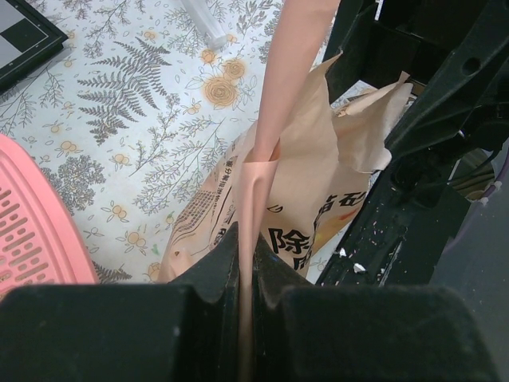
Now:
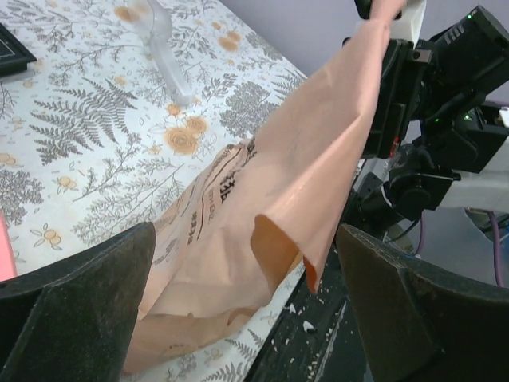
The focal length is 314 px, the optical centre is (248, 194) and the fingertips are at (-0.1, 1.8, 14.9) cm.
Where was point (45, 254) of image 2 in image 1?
[116, 226]
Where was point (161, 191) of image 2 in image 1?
[206, 152]
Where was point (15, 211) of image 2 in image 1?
[86, 193]
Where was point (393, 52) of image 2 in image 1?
out of view
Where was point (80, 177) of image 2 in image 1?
[131, 151]
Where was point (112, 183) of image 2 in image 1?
[160, 152]
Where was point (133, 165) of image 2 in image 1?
[176, 129]
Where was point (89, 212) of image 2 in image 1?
[145, 184]
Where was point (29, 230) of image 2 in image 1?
[100, 208]
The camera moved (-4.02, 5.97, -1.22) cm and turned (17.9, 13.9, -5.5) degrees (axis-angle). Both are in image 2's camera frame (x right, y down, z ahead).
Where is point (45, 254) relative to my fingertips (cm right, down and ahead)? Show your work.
Same point in image 1: (116, 226)
Lens distortion: small
Corrected for the turn = (116, 226) rotated by (-17.9, -13.9, 5.5) degrees = (-13, 325)
Parallax in y = 325 − 254 = 71 px
Pixels from centre = 325 − 194 = 131 px
Depth = (focal length × move down − pixels from centre × move ahead) ÷ parallax = (314 × 5.97 − 131 × (-1.22)) ÷ 71 = (1874.58 − (-159.82)) ÷ 71 = 2034.4 ÷ 71 = 28.7 cm
Right of the camera ≈ -18.9 cm
Down from the camera ≈ 5.5 cm
Offset = (right, down, depth) − fingertips = (-18.9, 5.5, 28.7) − (-0.1, 1.8, 14.9) = (-18.8, 3.7, 13.8) cm
Between the fingers? no
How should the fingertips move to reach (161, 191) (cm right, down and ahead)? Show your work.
Same point in image 1: (206, 152)
Lens distortion: small
Corrected for the turn = (206, 152) rotated by (-17.9, -13.9, 5.5) degrees = (123, 244)
Parallax in y = 244 − 191 = 53 px
Pixels from centre = 244 − 194 = 50 px
Depth = (focal length × move down − pixels from centre × move ahead) ÷ parallax = (314 × 5.97 − 50 × (-1.22)) ÷ 53 = (1874.58 − (-61)) ÷ 53 = 1935.58 ÷ 53 = 36.5 cm
Right of the camera = (x − centre x) × depth ÷ focal length = (161 − 248) × 36.5 ÷ 314 = -10.1 cm
Down from the camera = (y − centre y) × depth ÷ focal length = (191 − 194) × 36.5 ÷ 314 = -0.3 cm
Offset = (right, down, depth) − fingertips = (-10.1, -0.3, 36.5) − (-0.1, 1.8, 14.9) = (-10.0, -2.1, 21.6) cm
Between the fingers? no
